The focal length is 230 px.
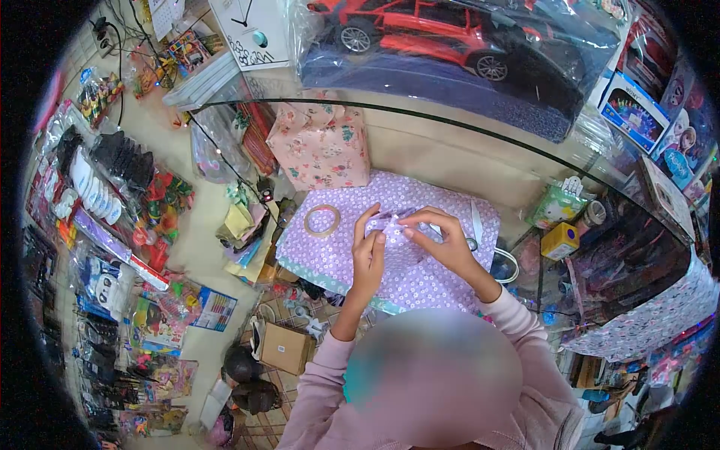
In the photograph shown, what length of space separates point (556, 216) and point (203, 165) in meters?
1.039

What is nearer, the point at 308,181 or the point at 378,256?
the point at 378,256

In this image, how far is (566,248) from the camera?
0.411 m

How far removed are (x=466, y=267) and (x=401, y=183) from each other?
0.337 meters

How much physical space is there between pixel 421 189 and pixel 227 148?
0.585m

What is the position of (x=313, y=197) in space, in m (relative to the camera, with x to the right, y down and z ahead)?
(-0.170, -0.069, 0.615)

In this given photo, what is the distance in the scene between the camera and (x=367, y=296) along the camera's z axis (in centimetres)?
36.6

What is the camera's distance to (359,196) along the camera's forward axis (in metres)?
0.600

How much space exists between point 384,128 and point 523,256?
576mm

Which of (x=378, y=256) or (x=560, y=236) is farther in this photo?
(x=560, y=236)

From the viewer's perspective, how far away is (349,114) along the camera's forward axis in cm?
43.7

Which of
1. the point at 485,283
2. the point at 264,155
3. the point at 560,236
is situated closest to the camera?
the point at 485,283

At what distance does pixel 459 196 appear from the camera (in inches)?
22.28

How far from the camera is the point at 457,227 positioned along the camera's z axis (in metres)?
0.314

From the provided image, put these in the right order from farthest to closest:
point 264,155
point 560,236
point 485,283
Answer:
point 264,155 > point 560,236 > point 485,283

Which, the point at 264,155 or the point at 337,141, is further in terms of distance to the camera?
the point at 264,155

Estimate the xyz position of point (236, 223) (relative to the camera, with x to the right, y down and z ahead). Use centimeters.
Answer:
(-65.5, 0.2, 94.6)

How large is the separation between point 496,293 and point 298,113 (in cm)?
52.1

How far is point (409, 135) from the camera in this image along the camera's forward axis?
527 millimetres

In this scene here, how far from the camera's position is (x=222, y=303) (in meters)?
1.060

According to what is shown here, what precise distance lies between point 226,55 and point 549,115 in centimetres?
39.5

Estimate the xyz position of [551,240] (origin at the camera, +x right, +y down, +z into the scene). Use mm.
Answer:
(433, 43, 442)

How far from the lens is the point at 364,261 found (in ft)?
1.153
